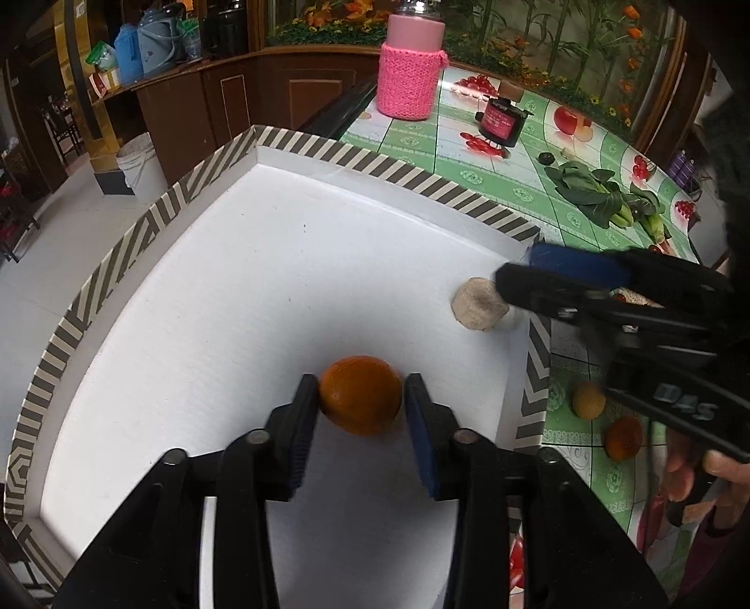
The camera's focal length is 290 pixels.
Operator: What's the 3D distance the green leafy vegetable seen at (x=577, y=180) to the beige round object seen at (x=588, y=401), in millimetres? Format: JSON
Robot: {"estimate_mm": 288}
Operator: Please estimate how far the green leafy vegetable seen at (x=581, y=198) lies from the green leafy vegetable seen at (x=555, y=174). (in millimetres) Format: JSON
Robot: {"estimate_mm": 53}
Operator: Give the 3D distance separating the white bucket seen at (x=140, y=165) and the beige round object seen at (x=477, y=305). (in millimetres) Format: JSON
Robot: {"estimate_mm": 1765}
